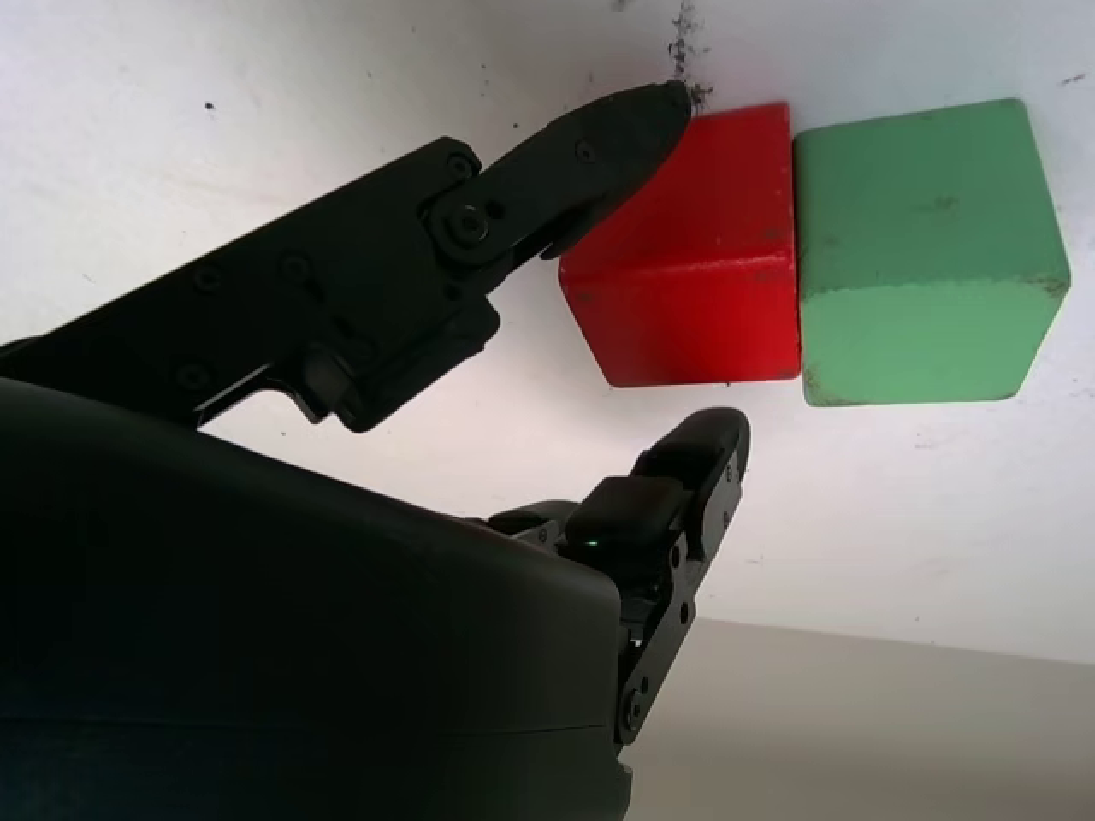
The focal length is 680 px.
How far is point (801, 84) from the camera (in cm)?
14.9
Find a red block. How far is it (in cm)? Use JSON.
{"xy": [678, 286], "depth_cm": 14.0}
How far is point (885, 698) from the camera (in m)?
0.707
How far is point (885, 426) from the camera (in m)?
0.279
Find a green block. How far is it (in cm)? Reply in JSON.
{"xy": [933, 264], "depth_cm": 13.1}
